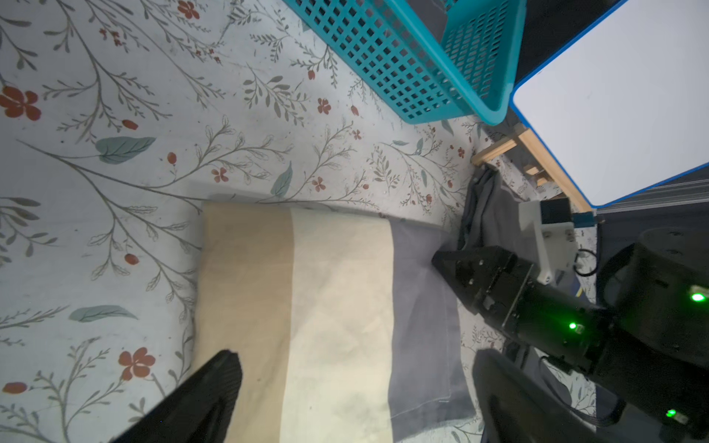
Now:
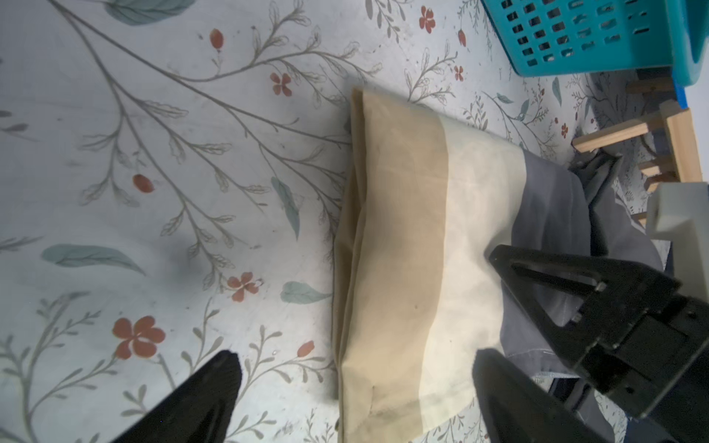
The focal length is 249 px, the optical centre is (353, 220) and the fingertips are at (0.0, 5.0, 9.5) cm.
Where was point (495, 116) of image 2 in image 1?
[394, 157]
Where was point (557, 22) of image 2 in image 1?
[412, 93]
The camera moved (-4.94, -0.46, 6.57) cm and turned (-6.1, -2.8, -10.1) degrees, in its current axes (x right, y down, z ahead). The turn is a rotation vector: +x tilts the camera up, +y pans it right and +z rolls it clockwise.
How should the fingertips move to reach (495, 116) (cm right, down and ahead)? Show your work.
In image 1: (394, 157)
Lens distortion: small
Corrected for the turn = (394, 157) rotated by (6.1, 2.8, 10.1) degrees = (421, 137)
Shift in x = 421 - 495 = -74 px
Pixels from centre = 421 - 353 = 68 px
Depth = (focal length × move right - pixels from centre × move ahead) / shift = (249 × (-4.94) - 68 × 6.57) / (-74) = (-1230.06 - 446.76) / (-74) = -1676.82 / (-74) = 22.7 cm
Right of the camera ≈ 13.0 cm
Down from the camera ≈ -8.9 cm
From the fingertips = (right, down, depth) - fingertips = (13.0, -8.9, 22.7) - (0.0, 5.0, 9.5) = (13.0, -13.9, 13.2) cm
Between the fingers? no
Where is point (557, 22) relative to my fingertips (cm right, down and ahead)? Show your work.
In image 1: (412, 93)
Lens distortion: small
Corrected for the turn = (412, 93) rotated by (6.1, 2.8, 10.1) degrees = (455, 70)
Shift in x = 455 - 557 = -102 px
Pixels from centre = 455 - 353 = 102 px
Depth = (focal length × move right - pixels from centre × move ahead) / shift = (249 × (-4.94) - 102 × 6.57) / (-102) = (-1230.06 - 670.14) / (-102) = -1900.2 / (-102) = 18.6 cm
Right of the camera ≈ 15.3 cm
Down from the camera ≈ -13.9 cm
From the fingertips = (right, down, depth) - fingertips = (15.3, -13.9, 18.6) - (0.0, 5.0, 9.5) = (15.3, -18.9, 9.1) cm
Between the fingers? no
